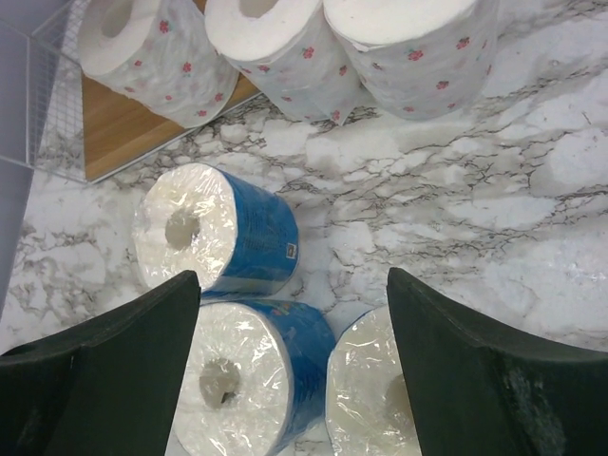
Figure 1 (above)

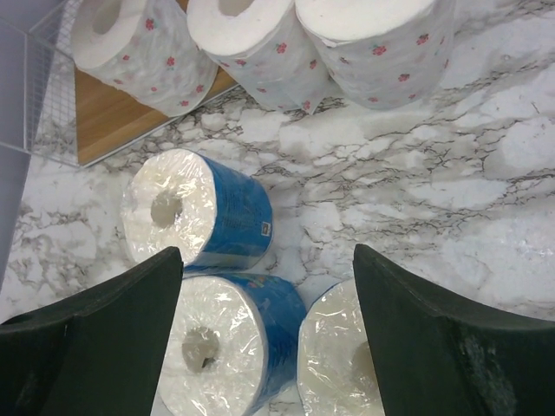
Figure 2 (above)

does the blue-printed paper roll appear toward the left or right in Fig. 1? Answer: Left.
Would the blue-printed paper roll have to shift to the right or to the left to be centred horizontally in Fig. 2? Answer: Right.
